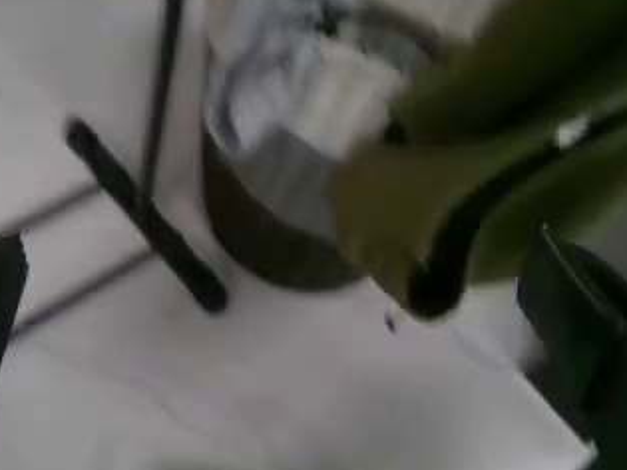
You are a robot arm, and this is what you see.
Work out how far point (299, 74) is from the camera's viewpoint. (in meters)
0.65
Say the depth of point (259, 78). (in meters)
0.63
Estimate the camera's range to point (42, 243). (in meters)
0.94
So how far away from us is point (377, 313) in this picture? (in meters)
1.06
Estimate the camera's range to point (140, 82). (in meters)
1.17
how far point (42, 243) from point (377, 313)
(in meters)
0.54
